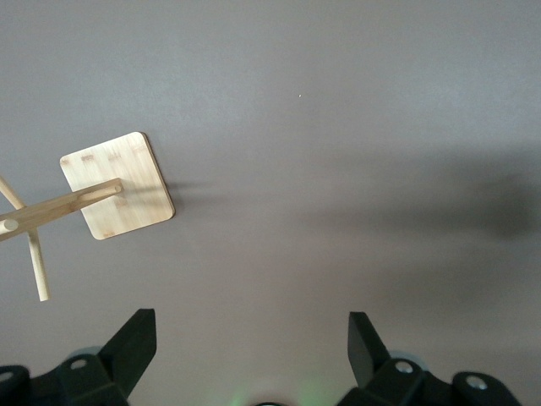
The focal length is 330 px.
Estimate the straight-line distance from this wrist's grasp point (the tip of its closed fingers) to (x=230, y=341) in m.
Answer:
0.539

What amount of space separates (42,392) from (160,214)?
0.504m

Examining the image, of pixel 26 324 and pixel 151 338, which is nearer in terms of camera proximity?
pixel 151 338

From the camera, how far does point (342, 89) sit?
21.11 inches

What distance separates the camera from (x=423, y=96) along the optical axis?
535mm

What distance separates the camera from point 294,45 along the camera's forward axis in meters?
0.523

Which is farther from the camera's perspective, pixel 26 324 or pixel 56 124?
pixel 26 324

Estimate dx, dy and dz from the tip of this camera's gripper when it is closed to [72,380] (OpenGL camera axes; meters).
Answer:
(-0.049, 0.011, 0.068)

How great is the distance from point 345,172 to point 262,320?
0.328 metres

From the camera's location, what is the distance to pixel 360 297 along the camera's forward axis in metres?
0.624

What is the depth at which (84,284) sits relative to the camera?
0.635 meters

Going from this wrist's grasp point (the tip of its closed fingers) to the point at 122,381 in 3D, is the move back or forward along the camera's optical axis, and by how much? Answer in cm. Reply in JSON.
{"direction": "back", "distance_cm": 4.4}

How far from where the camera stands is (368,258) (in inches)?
23.80

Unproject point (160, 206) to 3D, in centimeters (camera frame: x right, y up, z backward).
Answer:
(-20.1, 0.0, -58.1)

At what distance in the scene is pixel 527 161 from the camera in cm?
55.5

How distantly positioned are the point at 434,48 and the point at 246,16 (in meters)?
0.303

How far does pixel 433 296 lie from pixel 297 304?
0.257 metres

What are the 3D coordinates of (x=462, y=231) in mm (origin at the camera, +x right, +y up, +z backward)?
(342, -45, -588)

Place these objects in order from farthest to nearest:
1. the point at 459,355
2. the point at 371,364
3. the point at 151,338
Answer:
the point at 459,355
the point at 151,338
the point at 371,364

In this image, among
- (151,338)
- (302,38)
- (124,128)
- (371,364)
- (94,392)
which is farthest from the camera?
(124,128)

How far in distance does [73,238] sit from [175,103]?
321mm

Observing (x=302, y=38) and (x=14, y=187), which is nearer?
(x=302, y=38)

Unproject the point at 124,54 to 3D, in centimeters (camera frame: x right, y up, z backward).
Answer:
(-24.3, 24.9, -53.3)

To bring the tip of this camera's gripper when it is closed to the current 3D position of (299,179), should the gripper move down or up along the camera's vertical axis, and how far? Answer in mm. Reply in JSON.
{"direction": "up", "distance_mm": 109}

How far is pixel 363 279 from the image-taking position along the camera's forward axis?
615mm

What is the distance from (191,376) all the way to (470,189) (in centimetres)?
65.3

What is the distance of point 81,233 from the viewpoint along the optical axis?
1.999ft
